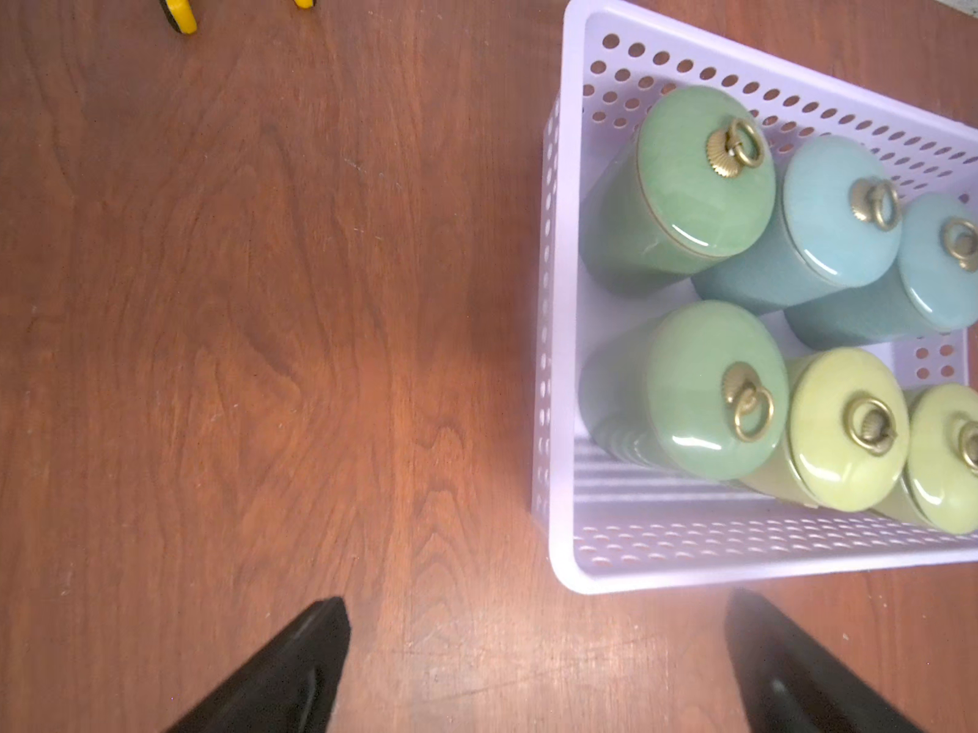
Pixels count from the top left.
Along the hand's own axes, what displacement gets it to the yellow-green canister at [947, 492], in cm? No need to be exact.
22 centimeters right, 7 centimeters down, 11 centimeters forward

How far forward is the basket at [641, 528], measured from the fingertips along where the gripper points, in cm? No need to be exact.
12 centimeters

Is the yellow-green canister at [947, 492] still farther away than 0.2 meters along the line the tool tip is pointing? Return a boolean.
False

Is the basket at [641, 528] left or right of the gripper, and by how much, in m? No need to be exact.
0.06 meters right

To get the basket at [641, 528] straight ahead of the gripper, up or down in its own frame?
Down

